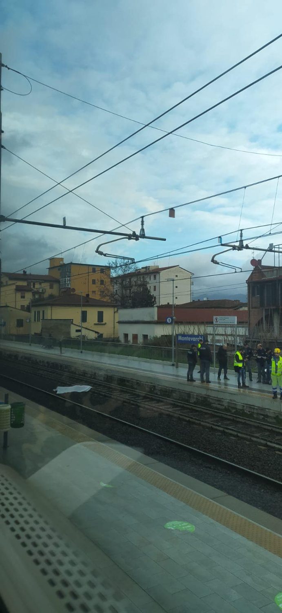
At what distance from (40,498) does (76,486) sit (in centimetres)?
120

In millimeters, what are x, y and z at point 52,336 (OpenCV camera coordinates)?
(-8905, 2962, 43000)

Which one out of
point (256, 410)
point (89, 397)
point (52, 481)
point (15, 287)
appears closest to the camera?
point (52, 481)

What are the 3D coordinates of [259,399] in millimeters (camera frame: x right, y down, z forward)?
(3622, 2844, 13102)

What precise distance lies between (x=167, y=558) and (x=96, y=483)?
2.41 meters

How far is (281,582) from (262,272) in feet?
123

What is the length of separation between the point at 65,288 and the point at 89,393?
4224 cm

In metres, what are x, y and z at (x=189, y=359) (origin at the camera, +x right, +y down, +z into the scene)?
(1.89, 2.02, 16.58)

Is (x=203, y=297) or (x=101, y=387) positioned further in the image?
(x=203, y=297)

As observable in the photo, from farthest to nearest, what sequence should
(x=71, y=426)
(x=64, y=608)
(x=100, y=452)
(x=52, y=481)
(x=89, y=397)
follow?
(x=89, y=397)
(x=71, y=426)
(x=100, y=452)
(x=52, y=481)
(x=64, y=608)

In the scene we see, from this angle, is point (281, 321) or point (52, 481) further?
point (281, 321)

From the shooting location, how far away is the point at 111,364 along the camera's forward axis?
2380 centimetres

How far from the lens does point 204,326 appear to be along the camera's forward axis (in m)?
25.3

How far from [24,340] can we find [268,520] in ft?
131

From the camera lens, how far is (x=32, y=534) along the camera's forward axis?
3.89 meters

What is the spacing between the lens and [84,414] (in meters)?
13.0

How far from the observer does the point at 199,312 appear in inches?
1745

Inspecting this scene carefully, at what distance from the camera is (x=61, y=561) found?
348 centimetres

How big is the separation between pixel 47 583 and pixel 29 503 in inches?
77.1

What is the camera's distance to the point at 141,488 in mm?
6395

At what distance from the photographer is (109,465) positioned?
7492 millimetres

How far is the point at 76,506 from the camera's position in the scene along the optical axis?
5723mm

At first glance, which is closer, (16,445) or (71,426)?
(16,445)
